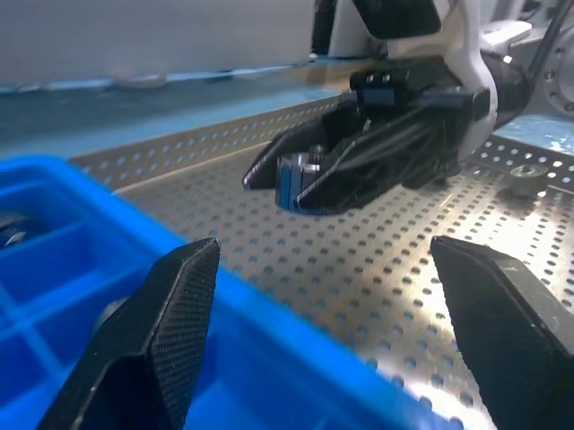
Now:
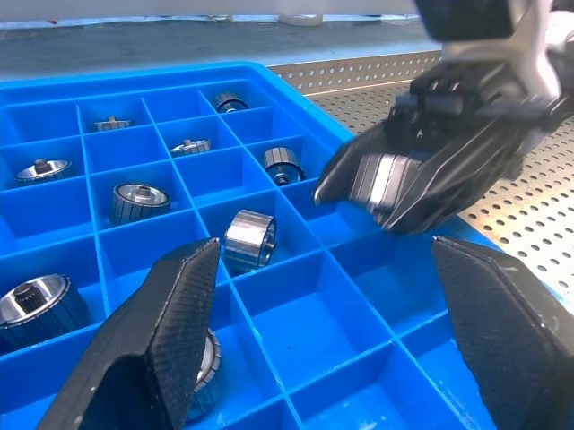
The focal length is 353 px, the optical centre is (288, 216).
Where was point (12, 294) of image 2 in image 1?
out of view
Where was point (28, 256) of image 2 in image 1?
out of view
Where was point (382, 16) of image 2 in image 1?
[233, 71]
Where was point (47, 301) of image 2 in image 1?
out of view
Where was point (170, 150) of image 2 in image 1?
out of view
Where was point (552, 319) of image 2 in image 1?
on the gripper
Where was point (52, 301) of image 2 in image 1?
out of view
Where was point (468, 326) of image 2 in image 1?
on the gripper
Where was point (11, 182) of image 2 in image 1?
out of view
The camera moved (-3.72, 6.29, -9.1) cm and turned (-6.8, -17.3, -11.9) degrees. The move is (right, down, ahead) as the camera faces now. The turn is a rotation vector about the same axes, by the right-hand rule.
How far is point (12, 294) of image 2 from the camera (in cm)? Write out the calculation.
Same point in image 1: out of view, so can't triangulate
Depth ≈ 15.9 cm
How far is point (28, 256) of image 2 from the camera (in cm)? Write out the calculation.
Same point in image 1: out of view, so can't triangulate
Depth ≈ 16.8 cm
